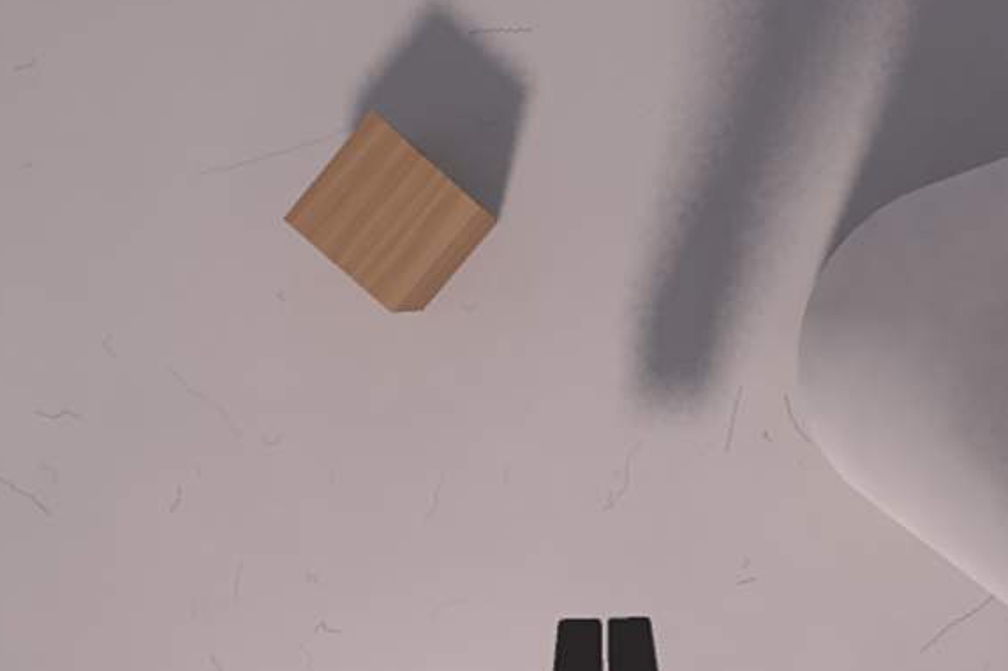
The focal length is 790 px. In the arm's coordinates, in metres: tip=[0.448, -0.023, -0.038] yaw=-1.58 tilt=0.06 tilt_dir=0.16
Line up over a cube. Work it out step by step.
Cube: pixel (390, 217)
Going straight down, the gripper lands at: (605, 574)
Offset right in the picture ~ -0.039 m
Offset up in the picture ~ 0.079 m
Picture right, in the arm's axes = (cos(yaw), sin(yaw)) = (cos(-1.58), sin(-1.58)) = (-0.009, -1.000)
Picture up, in the arm's axes = (-sin(yaw), cos(yaw)) = (1.000, -0.009)
Move = offset right * picture right + offset up * picture up = -0.039 * (-0.009, -1.000) + 0.079 * (1.000, -0.009) = (0.079, 0.038) m
New position = tip + move = (0.448, -0.023) + (0.079, 0.038) = (0.527, 0.015) m
Length of the move = sqrt(0.079**2 + 0.038**2) = 0.088 m
Lined up before the move (within 0.02 m)? 0.088 >= 0.02, so no
